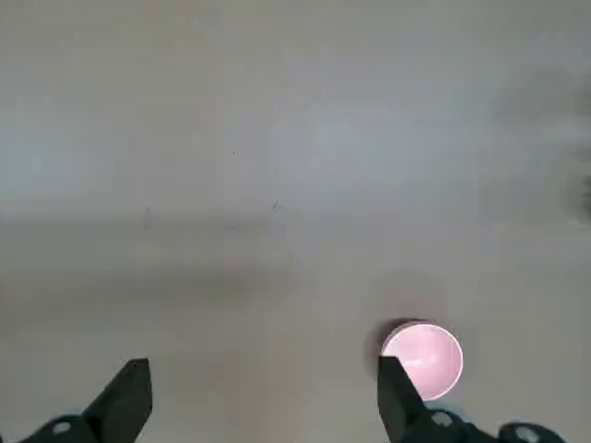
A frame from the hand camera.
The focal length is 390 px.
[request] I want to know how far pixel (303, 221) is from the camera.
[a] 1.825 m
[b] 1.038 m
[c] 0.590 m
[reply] [c]
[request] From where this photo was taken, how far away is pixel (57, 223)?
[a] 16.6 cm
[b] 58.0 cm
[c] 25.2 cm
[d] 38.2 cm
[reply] [b]
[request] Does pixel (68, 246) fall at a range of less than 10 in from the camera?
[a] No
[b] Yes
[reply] [a]
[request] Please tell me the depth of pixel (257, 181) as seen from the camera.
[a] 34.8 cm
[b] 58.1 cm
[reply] [b]
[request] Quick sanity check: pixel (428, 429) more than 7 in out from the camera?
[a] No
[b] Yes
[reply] [a]
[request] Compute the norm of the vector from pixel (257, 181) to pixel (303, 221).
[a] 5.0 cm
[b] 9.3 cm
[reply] [b]
